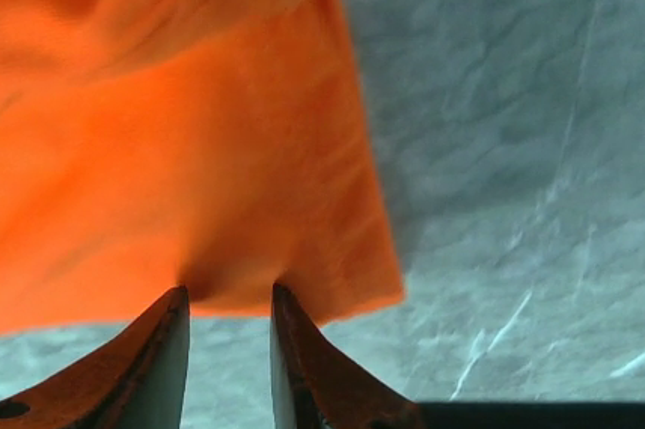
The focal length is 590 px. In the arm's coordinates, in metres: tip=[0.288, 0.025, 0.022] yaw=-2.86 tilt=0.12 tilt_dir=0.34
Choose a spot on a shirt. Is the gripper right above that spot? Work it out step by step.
Shirt: pixel (56, 97)
Where the gripper would land: (232, 274)
Error right in the image ≈ -0.033 m
Error up in the image ≈ 0.054 m
Image right, in the arm's axes = (cos(yaw), sin(yaw)) = (cos(-2.86), sin(-2.86)) = (-0.961, -0.278)
Image up, in the arm's axes = (-sin(yaw), cos(yaw)) = (0.278, -0.961)
Move = error right · image right + error up · image up = -0.033 · (-0.961, -0.278) + 0.054 · (0.278, -0.961) = (0.047, -0.043) m
New position = tip + move = (0.288, 0.025) + (0.047, -0.043) = (0.335, -0.018) m
Distance to move = √(0.047² + (-0.043)²) = 0.064 m
Lined up (within 0.02 m)? 0.064 ≥ 0.02, so no
